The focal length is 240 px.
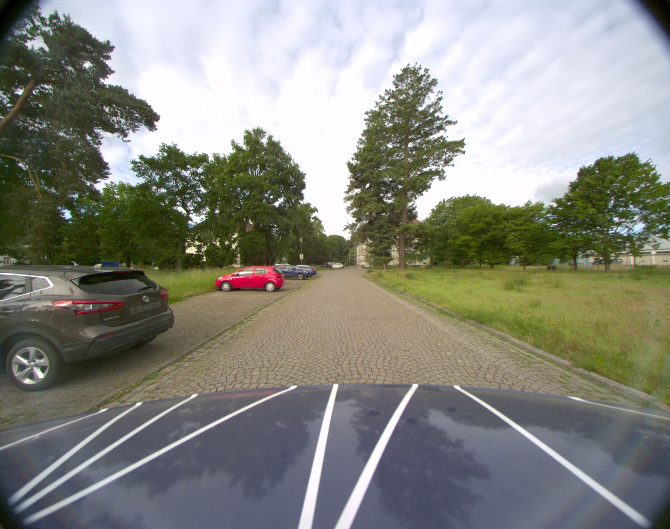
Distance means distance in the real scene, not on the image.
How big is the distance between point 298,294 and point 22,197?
73.5ft

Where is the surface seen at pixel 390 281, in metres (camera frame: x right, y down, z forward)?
(4.29, 1.12, 18.49)

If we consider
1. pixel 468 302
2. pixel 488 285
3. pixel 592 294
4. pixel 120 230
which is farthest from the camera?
pixel 120 230

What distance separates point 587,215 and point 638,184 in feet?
13.9

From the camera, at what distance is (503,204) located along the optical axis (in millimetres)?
38589

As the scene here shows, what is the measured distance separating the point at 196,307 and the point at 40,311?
6664 mm

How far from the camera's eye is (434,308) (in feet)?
27.6

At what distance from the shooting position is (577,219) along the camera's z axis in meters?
24.5

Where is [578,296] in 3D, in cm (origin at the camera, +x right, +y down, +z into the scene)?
(1077, 129, 1046)

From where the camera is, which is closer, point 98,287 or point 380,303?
point 98,287

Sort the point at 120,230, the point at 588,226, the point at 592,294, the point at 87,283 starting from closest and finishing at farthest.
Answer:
the point at 87,283
the point at 592,294
the point at 588,226
the point at 120,230

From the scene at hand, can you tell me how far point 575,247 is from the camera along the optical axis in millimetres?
23903

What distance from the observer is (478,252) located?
39.5m

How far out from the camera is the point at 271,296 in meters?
12.4

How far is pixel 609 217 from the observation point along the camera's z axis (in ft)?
73.4

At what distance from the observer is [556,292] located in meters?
11.8

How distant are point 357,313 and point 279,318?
2524 millimetres

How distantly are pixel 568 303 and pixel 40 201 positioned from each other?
3211 cm

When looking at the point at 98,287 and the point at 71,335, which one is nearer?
the point at 71,335

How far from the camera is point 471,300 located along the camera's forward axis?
9.42 m

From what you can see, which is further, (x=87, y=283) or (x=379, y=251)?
(x=379, y=251)

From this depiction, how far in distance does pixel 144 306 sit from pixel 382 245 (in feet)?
110

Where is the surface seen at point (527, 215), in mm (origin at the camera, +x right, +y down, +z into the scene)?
(27333, -7307, 33595)
